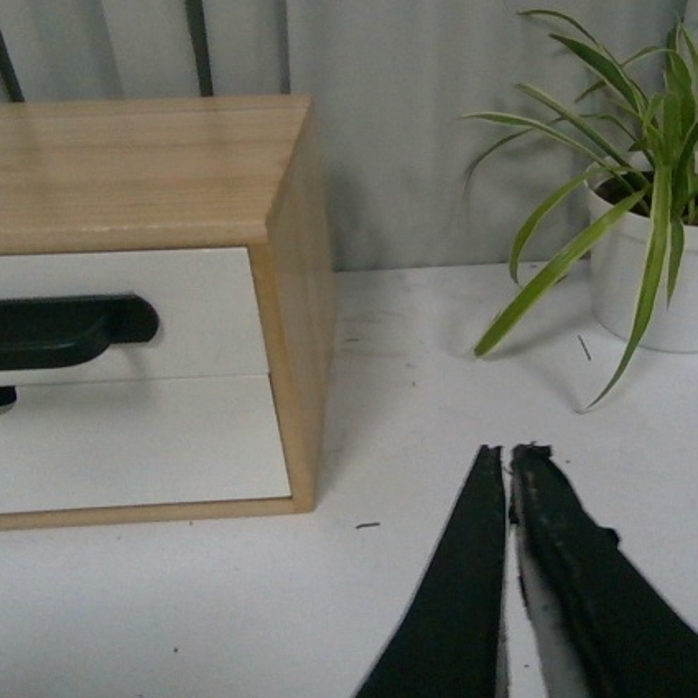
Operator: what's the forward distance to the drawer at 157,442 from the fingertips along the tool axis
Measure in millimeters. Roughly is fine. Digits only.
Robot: 222
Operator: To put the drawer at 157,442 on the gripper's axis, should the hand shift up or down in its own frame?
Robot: down
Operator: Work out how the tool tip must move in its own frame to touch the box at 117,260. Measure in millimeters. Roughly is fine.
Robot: left: 160, down: 71 and forward: 216
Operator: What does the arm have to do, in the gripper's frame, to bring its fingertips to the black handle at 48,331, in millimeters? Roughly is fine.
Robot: left: 191, down: 97 and forward: 192
